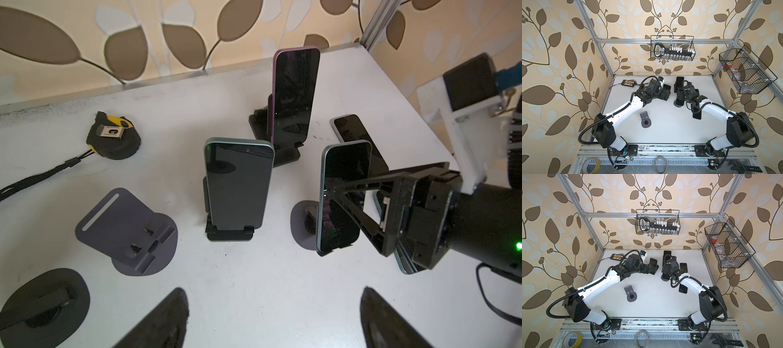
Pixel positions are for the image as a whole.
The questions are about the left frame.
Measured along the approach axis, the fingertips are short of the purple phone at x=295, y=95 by 27 cm.
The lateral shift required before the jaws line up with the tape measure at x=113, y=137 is 24 cm to the left.
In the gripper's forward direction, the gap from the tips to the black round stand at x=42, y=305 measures 9 cm.
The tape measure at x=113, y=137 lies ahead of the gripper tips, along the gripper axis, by 25 cm.
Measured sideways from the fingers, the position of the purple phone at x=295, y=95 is 3 cm to the right.
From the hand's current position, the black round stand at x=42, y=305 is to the left.
